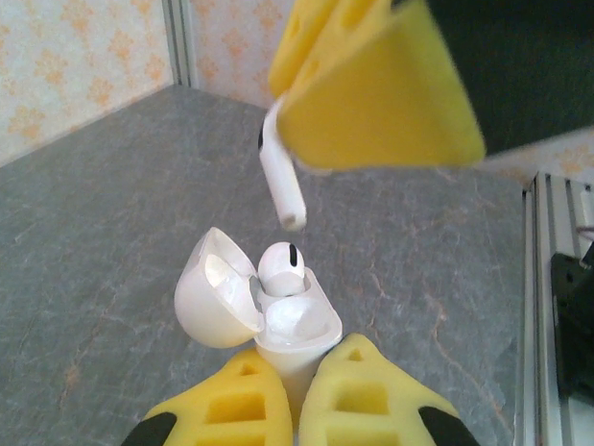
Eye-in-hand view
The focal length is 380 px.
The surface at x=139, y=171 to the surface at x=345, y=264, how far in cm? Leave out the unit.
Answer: 33.5
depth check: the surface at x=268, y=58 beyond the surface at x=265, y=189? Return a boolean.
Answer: true
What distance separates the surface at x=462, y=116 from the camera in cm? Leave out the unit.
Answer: 6.3
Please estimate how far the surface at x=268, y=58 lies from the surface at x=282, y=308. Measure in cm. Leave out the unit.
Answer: 73.2
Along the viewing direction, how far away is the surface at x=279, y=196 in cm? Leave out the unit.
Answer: 8.2
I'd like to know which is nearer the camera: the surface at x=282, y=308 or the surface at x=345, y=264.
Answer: surface at x=282, y=308
